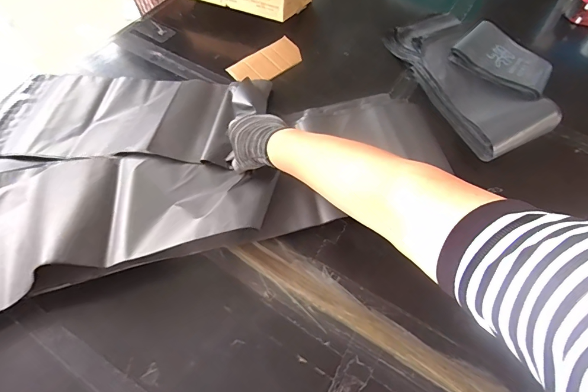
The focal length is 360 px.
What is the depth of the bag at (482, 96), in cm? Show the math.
Edge pixels: (433, 15), (535, 139)
Physical size: about 33.2 cm
Apparent size = sqrt((535 - 433)^2 + (139 - 15)^2) = 161 px
Distance from the camera = focal length * physical size / apparent size = 360 * 33.2 / 161 = 74.2 cm
